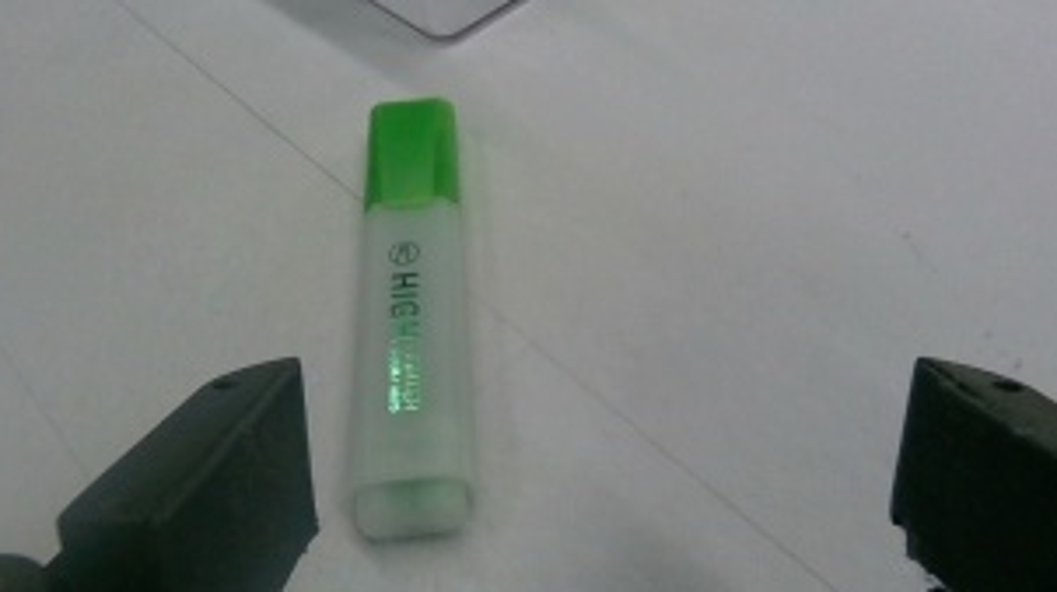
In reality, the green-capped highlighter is 2.3 cm wide.
